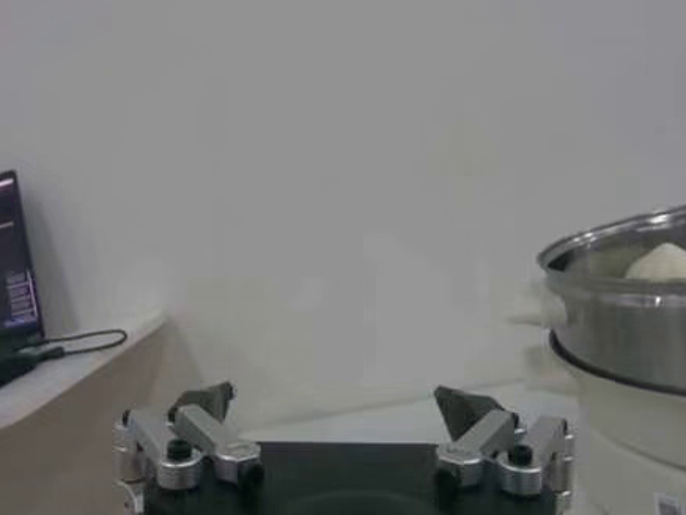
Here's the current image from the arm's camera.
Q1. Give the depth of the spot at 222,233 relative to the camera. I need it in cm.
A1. Approximately 76.3 cm.

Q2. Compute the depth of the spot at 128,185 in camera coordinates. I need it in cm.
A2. Approximately 77.3 cm.

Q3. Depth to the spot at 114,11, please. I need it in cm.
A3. Approximately 74.7 cm.

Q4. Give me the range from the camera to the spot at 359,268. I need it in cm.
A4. Approximately 74.3 cm.

